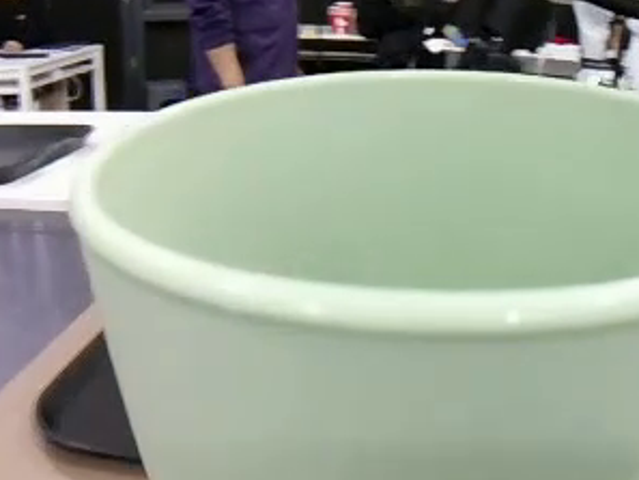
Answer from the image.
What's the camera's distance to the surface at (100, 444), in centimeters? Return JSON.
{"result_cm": 47.4}
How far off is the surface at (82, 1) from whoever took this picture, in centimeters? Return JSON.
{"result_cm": 488.7}
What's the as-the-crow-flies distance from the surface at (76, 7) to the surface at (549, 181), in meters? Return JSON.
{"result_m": 5.296}
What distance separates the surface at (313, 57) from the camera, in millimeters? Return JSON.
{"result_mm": 4122}
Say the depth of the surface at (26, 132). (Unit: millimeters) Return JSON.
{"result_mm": 1317}
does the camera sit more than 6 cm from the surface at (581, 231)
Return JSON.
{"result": true}
